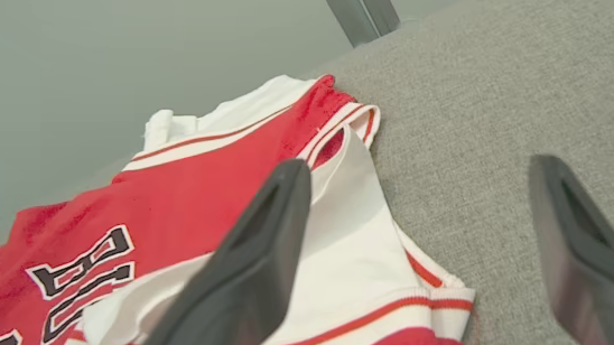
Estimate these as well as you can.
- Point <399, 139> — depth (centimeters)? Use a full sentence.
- Point <399, 139> sits 28.1 centimeters from the camera.
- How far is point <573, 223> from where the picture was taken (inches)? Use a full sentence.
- The range from the camera to point <573, 223> is 3.3 inches.
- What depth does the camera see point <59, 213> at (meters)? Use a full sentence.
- From the viewpoint of this photo, point <59, 213> is 0.388 meters away.
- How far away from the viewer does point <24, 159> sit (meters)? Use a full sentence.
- Point <24, 159> sits 0.860 meters from the camera.
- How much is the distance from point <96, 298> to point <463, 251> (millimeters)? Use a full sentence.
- Taking depth into account, point <96, 298> and point <463, 251> are 184 millimeters apart.
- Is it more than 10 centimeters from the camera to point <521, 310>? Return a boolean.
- True
